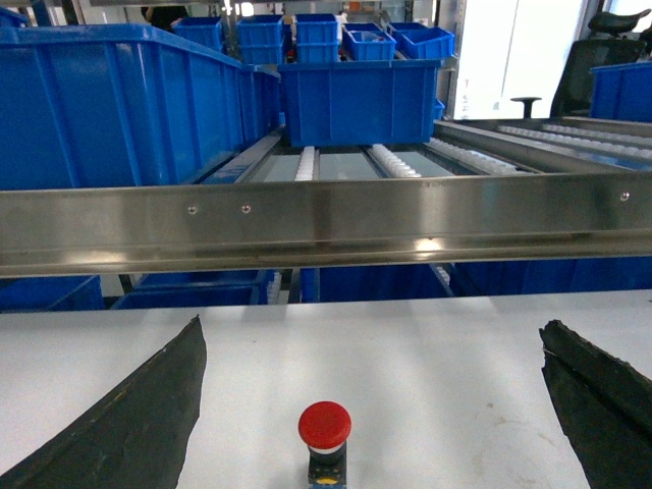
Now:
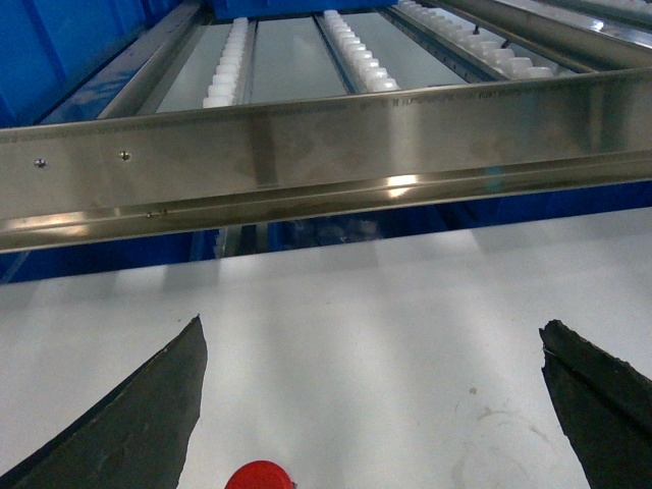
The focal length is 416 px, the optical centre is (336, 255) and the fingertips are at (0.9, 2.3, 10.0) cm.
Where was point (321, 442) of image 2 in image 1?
[365, 431]
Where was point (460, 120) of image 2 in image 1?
[482, 199]
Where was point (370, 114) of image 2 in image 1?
[407, 192]
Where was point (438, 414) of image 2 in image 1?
[461, 419]
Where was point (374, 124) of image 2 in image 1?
[412, 198]
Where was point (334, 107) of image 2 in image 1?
[379, 186]
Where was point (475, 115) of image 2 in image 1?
[494, 196]
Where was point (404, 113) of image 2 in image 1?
[434, 192]
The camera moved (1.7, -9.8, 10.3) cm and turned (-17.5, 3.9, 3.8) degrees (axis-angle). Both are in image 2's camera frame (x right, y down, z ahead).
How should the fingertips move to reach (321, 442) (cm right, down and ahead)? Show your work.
Same point in image 1: (365, 431)
Lens distortion: small
Without the rotation = (365, 431) rotated by (17.5, -3.9, -3.8) degrees = (342, 293)
Parallax in y = 293 - 442 = -149 px
Pixels from centre = 293 - 255 = 38 px
Depth = (focal length * move down - pixels from centre * move ahead) / parallax = (416 * (-9.8) - 38 * 10.3) / (-149) = (-4076.8 - 391.4) / (-149) = -4468.2 / (-149) = 30.0 cm
Right of the camera = (x - centre x) * depth / focal length = (321 - 336) * 30.0 / 416 = -1.1 cm
Down from the camera = (y - centre y) * depth / focal length = (442 - 255) * 30.0 / 416 = 13.5 cm
Offset = (right, down, depth) - fingertips = (-1.1, 13.5, 30.0) - (0.9, 2.3, 10.0) = (-2.0, 11.2, 20.0) cm
Between the fingers? no
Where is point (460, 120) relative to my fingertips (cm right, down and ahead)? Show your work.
Same point in image 1: (482, 199)
Lens distortion: small
Without the rotation = (482, 199) rotated by (17.5, -3.9, -3.8) degrees = (454, 53)
Parallax in y = 53 - 120 = -67 px
Pixels from centre = 53 - 255 = -202 px
Depth = (focal length * move down - pixels from centre * move ahead) / parallax = (416 * (-9.8) - (-202) * 10.3) / (-67) = (-4076.8 - (-2080.6)) / (-67) = -1996.2 / (-67) = 29.8 cm
Right of the camera = (x - centre x) * depth / focal length = (460 - 336) * 29.8 / 416 = 8.9 cm
Down from the camera = (y - centre y) * depth / focal length = (120 - 255) * 29.8 / 416 = -9.7 cm
Offset = (right, down, depth) - fingertips = (8.9, -9.7, 29.8) - (0.9, 2.3, 10.0) = (8.0, -12.0, 19.8) cm
Between the fingers? no
